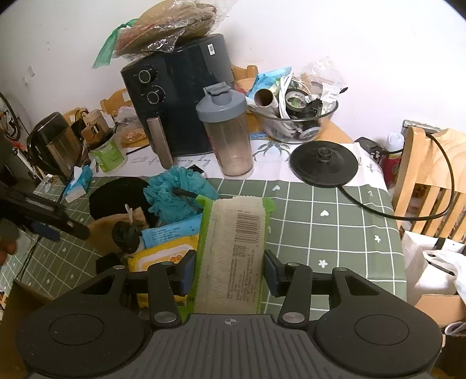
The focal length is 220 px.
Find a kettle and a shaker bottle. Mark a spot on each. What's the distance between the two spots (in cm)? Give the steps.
Kettle: at (54, 147), depth ≈ 53.3 cm
Shaker bottle: at (220, 109), depth ≈ 31.9 cm
Difference across the image ≈ 57.0 cm
Depth difference = 53.3 - 31.9 = 21.4 cm
Distance = √(difference across the image² + depth difference²) = √(57.0² + 21.4²) = 60.9 cm
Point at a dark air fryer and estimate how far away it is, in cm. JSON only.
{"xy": [165, 84], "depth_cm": 38.8}
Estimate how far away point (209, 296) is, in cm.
12.3
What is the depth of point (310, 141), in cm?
45.6
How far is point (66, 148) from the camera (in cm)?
57.5
